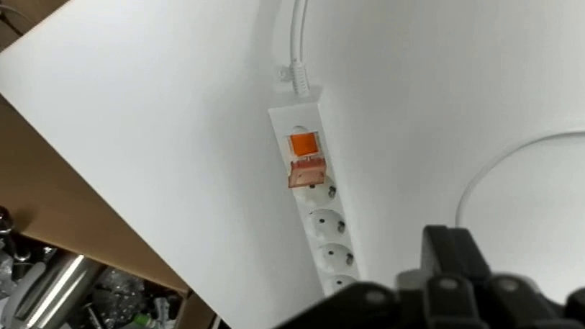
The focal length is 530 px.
The spot at pixel column 303, row 165 sits 20 inches from the camera.
In the real scene, the spot at pixel column 303, row 165 and the spot at pixel column 101, row 277 are separated by 29 inches, point to point.
From where the picture was taken, the spot at pixel column 395, row 106 is about 19 inches away.
Of the spot at pixel column 545, row 132 and the spot at pixel column 101, row 277, the camera is farther from the spot at pixel column 101, row 277.
The spot at pixel column 461, row 118 has a depth from the camera of 19 inches.
The photo places the spot at pixel column 366, row 1 at a depth of 18 inches.
From where the picture was taken, the spot at pixel column 353, row 244 is about 22 inches away.
